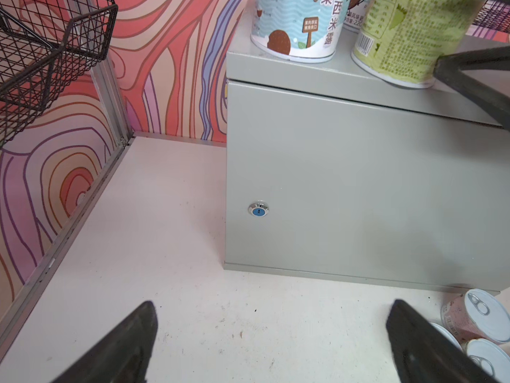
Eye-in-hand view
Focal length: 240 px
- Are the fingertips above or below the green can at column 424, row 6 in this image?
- The fingertips appear below the green can at column 424, row 6 in the image.
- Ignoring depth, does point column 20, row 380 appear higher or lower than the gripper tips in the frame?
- In the frame, point column 20, row 380 appears lower than the gripper tips.
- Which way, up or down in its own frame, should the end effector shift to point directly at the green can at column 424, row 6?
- It's up in the gripper's frame.
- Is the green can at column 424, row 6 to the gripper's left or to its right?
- For the green can at column 424, row 6, it's right.
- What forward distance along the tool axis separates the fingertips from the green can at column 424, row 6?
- 124 mm from the fingertips.
